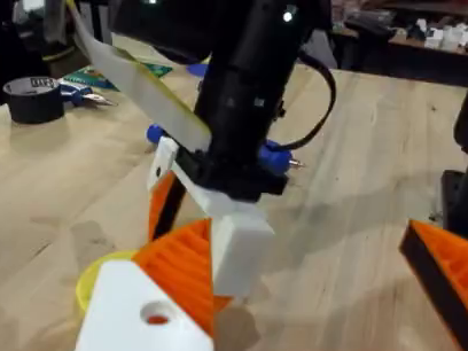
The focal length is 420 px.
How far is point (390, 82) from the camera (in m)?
0.858
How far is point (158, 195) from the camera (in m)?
0.366
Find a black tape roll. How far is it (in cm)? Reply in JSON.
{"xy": [33, 92], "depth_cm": 68.0}
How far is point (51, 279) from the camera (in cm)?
39.5
